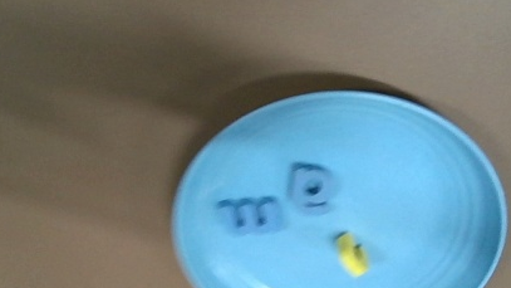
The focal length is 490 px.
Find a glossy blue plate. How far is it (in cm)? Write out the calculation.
Pixel: (320, 166)
Edges: (173, 221), (506, 221)
Size in the image = 506 - 173 = 333 px
Physical size ≈ 19.4 cm
Depth = focal length · physical size / size in the image = 490 · 19.4 / 333 = 28.5 cm
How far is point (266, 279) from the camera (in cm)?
33.8
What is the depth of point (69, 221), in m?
0.33
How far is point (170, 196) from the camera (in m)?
0.32
